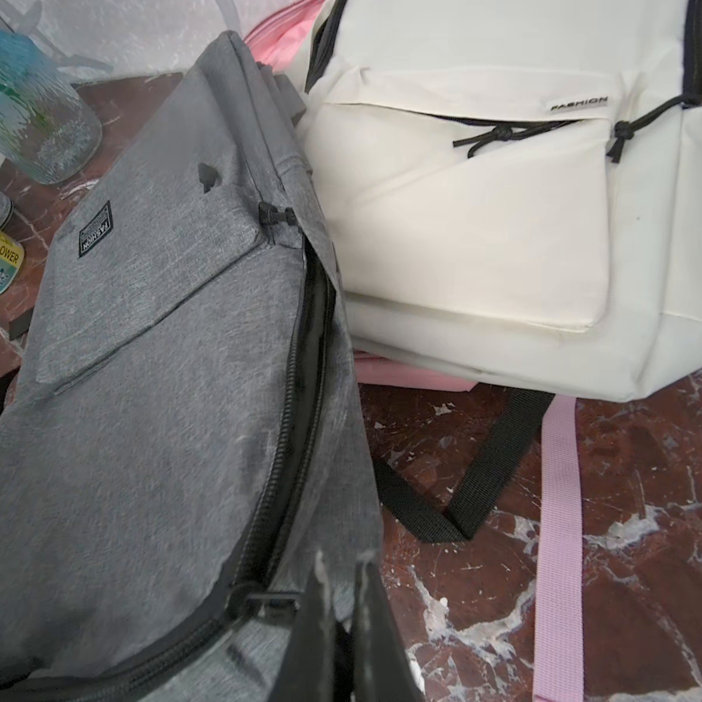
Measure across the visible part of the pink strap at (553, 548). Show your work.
True span ≈ 2.6 cm
Edge pixels: (538, 548), (581, 548)
Apparent span = 581 - 538 = 43 px
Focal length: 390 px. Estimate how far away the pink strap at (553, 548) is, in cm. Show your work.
Depth = focal length * true span / apparent span = 390 * 2.6 / 43 = 23.6 cm
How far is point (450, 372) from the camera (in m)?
0.23
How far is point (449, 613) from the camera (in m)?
0.26
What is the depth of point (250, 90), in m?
0.25
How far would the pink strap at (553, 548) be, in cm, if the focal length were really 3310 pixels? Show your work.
Depth = focal length * true span / apparent span = 3310 * 2.6 / 43 = 200.1 cm
